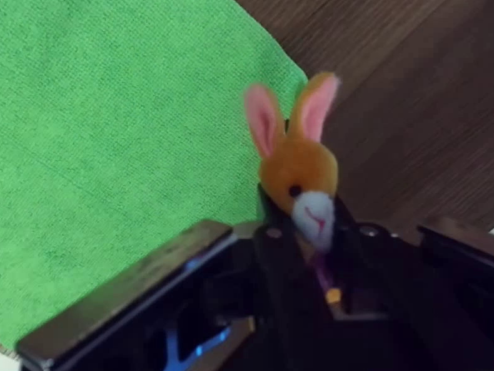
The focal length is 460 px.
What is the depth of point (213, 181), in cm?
30.1
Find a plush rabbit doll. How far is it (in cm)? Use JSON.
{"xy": [299, 163], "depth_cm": 15.2}
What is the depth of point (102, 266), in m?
0.327
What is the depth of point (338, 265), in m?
0.138
